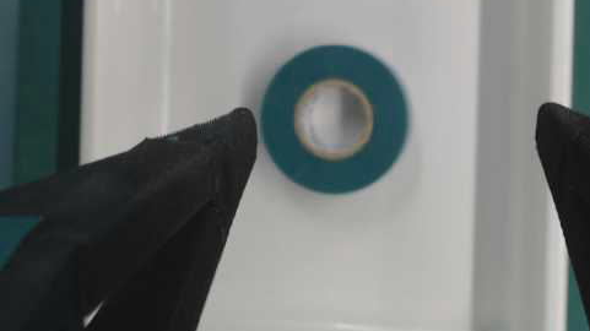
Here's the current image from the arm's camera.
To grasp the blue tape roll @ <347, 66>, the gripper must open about 7 centimetres.
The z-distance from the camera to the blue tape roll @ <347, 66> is 37 centimetres.
